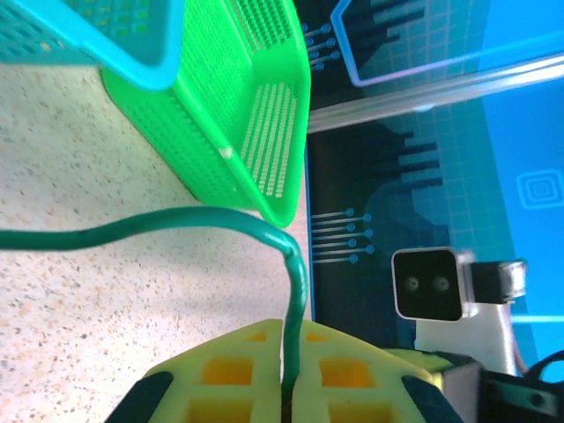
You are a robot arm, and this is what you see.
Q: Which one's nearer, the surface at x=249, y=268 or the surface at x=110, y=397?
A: the surface at x=110, y=397
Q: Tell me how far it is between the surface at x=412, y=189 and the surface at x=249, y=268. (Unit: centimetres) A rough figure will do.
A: 46 cm
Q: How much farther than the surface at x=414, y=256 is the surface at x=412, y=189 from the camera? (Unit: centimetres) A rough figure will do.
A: 56 cm
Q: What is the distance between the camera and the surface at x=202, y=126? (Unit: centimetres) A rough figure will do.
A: 26 cm
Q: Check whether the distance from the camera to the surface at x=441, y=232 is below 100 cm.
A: yes
